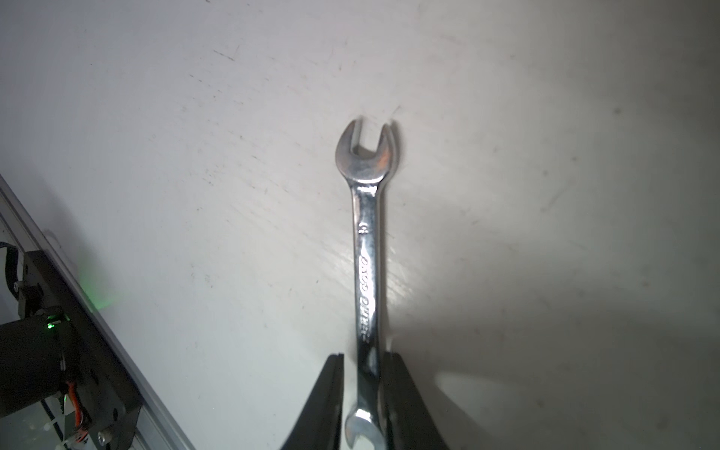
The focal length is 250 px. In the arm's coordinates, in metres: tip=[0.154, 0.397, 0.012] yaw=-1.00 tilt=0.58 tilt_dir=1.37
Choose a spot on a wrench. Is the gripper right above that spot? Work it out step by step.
Wrench: pixel (366, 171)
Where the gripper would land: (360, 367)
Error right in the picture ≈ 0.005 m
Error up in the picture ≈ 0.068 m
Picture right, in the arm's axes = (cos(yaw), sin(yaw)) = (cos(-1.00), sin(-1.00)) = (0.540, -0.841)
Picture up, in the arm's axes = (-sin(yaw), cos(yaw)) = (0.841, 0.540)
Move = error right · picture right + error up · picture up = 0.005 · (0.540, -0.841) + 0.068 · (0.841, 0.540) = (0.060, 0.033) m
Target = tip + move = (0.154, 0.397) + (0.060, 0.033) = (0.214, 0.430) m
Distance to move = √(0.060² + 0.033²) = 0.068 m
Lined up (within 0.02 m)? 0.068 ≥ 0.02, so no
